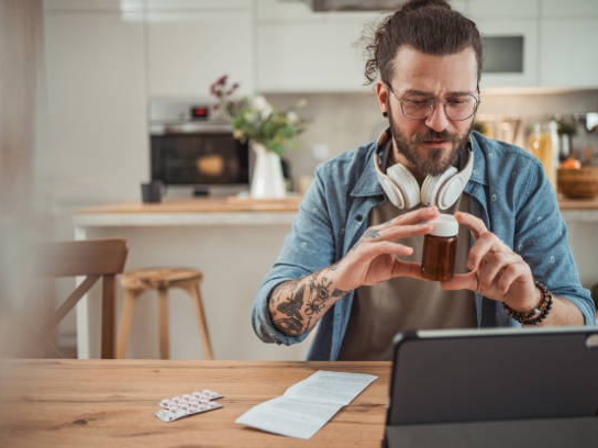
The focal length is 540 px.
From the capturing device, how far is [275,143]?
2.74 meters

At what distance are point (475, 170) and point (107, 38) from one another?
3341 millimetres

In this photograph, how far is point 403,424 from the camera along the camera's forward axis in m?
0.64

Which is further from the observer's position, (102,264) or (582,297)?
(102,264)

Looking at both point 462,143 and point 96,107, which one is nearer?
point 462,143

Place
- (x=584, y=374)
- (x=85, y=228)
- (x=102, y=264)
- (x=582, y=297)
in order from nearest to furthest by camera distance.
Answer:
(x=584, y=374) < (x=582, y=297) < (x=102, y=264) < (x=85, y=228)

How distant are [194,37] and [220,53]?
217mm

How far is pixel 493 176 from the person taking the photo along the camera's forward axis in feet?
4.45

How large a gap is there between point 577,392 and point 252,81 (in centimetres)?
358

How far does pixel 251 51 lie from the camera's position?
3.92 meters

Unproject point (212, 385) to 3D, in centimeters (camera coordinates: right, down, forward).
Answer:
(-15, 29, 96)

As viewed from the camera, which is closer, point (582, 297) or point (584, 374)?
point (584, 374)

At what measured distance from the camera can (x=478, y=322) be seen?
1.31 metres

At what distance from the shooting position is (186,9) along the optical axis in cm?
388

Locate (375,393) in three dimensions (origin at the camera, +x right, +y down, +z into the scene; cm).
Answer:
(13, 29, 92)

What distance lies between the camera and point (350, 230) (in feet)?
4.59

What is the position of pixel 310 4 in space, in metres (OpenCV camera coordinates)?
(0.06, -1.05, 2.59)

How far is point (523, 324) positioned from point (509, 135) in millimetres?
3060

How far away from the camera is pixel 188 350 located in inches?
104

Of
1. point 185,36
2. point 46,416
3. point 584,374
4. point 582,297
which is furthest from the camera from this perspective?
point 185,36

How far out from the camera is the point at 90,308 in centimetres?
243

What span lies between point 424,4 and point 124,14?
123 inches

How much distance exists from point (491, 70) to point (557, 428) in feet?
12.5
